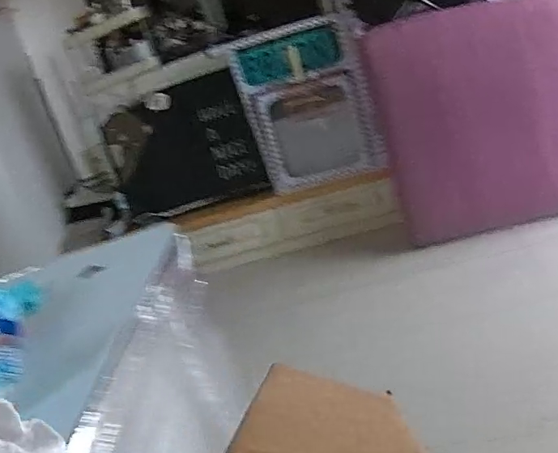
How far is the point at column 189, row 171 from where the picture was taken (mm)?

2333mm.

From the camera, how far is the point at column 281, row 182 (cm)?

224.3cm.

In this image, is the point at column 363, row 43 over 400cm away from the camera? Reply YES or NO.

NO.

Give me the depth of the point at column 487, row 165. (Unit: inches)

74.9in.

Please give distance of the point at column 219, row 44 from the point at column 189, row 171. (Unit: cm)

51.0cm.

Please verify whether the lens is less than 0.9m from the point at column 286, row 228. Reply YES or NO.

NO.

